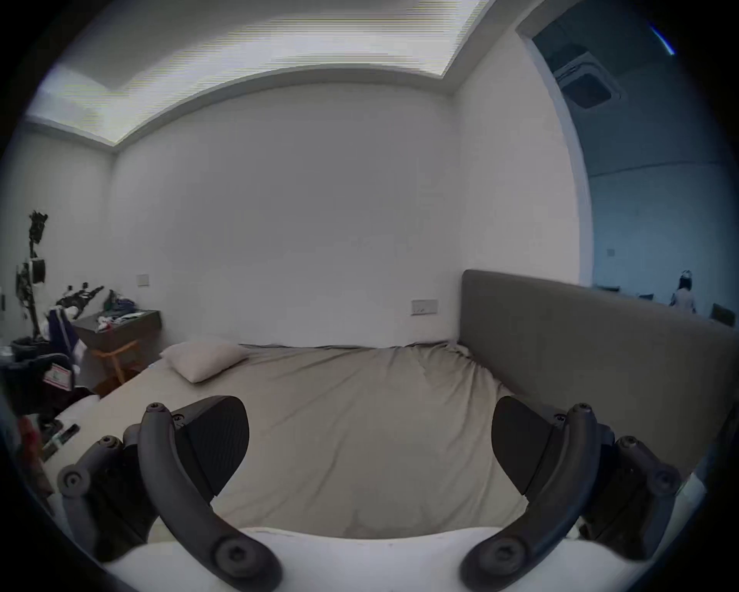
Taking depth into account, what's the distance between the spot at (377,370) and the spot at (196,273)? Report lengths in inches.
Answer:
~53.0 inches
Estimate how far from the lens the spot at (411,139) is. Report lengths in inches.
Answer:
~44.9 inches
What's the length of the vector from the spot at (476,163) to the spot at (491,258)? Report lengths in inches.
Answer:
~23.3 inches
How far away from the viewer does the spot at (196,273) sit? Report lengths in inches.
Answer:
~46.9 inches
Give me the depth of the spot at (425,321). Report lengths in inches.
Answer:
~53.6 inches
